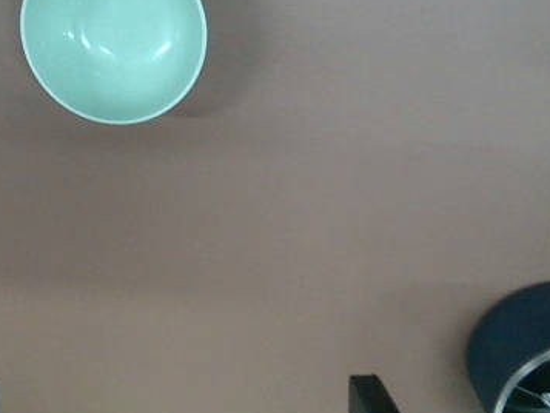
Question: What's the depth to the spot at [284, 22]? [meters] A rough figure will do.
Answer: Roughly 0.46 m.

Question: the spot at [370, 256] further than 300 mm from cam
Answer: Yep.

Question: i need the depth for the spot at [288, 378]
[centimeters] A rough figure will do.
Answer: Roughly 62 cm.

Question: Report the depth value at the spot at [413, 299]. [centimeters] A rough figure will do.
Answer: Roughly 57 cm.

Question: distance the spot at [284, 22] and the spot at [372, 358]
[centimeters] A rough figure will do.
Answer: Roughly 34 cm.

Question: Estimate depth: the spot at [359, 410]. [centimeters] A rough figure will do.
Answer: Roughly 14 cm.

